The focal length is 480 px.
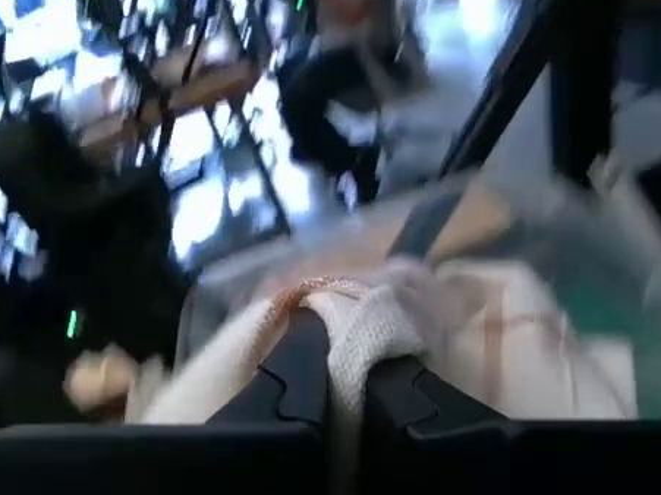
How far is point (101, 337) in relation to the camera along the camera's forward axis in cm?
26.4

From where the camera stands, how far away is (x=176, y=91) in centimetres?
161.6

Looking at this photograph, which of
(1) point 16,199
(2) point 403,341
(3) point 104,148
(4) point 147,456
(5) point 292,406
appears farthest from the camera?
(3) point 104,148

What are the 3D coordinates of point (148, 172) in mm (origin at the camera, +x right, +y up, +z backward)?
(-114, 47, -288)

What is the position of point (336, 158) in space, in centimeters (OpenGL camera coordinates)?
(2.0, 39.0, -211.1)

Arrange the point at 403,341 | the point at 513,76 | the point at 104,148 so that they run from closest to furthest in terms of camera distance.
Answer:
the point at 403,341 < the point at 513,76 < the point at 104,148

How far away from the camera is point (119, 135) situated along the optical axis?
1.560 metres

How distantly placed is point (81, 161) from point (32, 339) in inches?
4.09

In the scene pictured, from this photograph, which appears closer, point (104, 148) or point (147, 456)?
point (147, 456)

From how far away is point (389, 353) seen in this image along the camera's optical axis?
0.268 feet

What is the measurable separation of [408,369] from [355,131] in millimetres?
2067

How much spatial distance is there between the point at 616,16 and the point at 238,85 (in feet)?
4.704

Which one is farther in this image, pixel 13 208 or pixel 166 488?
pixel 13 208

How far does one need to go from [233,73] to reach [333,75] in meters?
0.473

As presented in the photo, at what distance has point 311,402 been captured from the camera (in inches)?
2.52

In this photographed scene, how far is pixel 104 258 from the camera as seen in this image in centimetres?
26.9

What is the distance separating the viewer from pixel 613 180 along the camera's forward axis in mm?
372

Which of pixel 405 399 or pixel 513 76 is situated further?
pixel 513 76

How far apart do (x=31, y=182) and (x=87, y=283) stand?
0.064 m

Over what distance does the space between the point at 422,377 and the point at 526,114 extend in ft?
1.073

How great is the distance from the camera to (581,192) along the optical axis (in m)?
0.382

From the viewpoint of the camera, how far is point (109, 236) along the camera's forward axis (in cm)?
26.9

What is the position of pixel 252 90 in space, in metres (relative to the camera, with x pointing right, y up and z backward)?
(-0.271, 0.545, -1.626)
